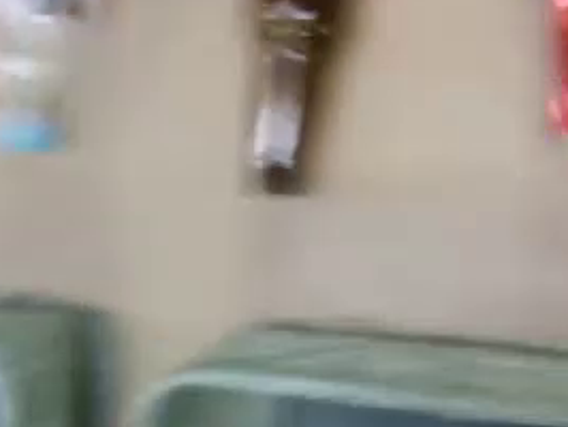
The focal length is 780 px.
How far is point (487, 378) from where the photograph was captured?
0.317m

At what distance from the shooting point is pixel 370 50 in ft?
1.347

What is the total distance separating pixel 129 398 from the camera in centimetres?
43.6

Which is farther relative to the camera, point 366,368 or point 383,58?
point 383,58

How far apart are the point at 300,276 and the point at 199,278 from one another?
0.190ft

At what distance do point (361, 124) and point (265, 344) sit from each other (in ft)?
0.418

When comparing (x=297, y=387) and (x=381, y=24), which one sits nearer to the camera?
(x=297, y=387)

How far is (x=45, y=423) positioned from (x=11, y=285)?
11.5 cm

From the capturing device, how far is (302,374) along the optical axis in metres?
0.305

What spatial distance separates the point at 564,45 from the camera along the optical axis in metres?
0.364

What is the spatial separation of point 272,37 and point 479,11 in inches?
4.34

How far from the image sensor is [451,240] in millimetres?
392

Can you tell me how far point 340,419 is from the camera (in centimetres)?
39.4

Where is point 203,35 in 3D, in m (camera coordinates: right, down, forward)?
(-0.043, -0.102, 0.436)

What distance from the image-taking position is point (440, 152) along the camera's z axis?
0.397 metres

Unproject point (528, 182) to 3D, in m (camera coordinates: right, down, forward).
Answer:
(0.124, -0.018, 0.382)
